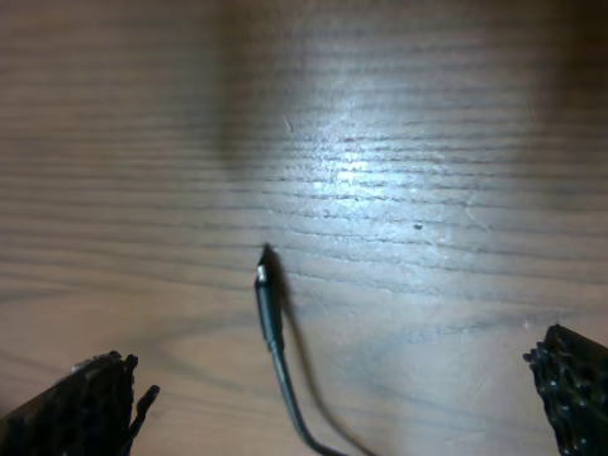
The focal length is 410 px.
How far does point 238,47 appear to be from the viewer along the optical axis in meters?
0.103

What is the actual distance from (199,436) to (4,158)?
0.178 metres

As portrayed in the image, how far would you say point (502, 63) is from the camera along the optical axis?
0.303ft

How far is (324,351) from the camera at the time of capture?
169 mm

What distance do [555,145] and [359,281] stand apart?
2.85 inches

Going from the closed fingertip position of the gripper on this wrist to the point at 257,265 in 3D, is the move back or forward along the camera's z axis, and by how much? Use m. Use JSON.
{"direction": "forward", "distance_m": 0.051}

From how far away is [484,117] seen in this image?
0.100m

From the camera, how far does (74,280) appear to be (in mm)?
174

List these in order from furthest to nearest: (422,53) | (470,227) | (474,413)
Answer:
1. (474,413)
2. (470,227)
3. (422,53)

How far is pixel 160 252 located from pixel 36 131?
0.181ft

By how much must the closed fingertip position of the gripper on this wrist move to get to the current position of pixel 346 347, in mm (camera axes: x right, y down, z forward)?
(14, 14, 70)

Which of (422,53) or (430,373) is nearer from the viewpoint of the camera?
(422,53)

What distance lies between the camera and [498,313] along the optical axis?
5.43 inches

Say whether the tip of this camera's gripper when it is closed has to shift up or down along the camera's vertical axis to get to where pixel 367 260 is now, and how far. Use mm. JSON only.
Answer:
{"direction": "up", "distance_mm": 24}

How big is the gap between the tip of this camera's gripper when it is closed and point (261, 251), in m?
0.058

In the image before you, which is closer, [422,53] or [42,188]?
[422,53]

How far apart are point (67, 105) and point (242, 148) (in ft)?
0.177

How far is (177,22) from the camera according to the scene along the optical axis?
0.335 feet

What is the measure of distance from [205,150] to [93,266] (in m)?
0.079

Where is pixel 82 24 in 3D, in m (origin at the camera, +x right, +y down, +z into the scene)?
(-0.057, -0.053, 0.108)

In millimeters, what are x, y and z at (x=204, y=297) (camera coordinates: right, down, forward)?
(-39, 27, 163)

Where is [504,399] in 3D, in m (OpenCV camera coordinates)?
(0.083, 0.071, 0.165)

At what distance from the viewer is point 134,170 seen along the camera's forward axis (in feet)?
0.435

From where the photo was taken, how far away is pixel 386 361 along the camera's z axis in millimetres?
165

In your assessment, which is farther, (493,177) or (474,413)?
(474,413)

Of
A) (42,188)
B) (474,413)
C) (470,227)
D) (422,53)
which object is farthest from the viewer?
(474,413)

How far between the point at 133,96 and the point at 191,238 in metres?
0.050
